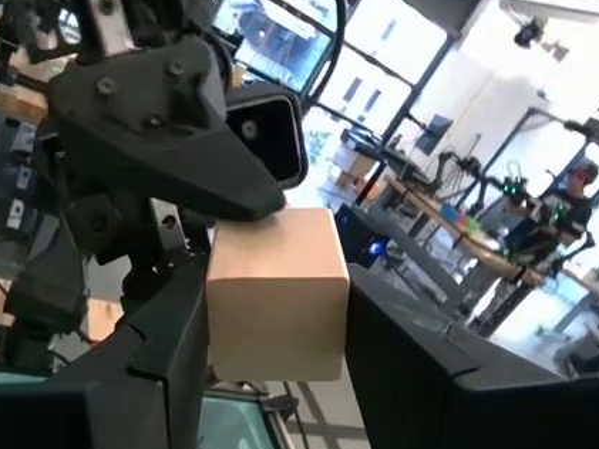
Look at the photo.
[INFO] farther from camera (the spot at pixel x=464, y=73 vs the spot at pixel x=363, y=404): The spot at pixel x=464, y=73
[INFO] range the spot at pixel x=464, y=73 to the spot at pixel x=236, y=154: 17.3 feet
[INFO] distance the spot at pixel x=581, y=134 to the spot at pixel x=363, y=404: 14.9 feet
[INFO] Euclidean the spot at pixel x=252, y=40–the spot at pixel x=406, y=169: 6.6 feet
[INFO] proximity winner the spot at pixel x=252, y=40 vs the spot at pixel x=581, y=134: The spot at pixel x=581, y=134
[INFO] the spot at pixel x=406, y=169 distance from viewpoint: 14.5 feet
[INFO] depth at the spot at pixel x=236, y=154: 0.4 feet
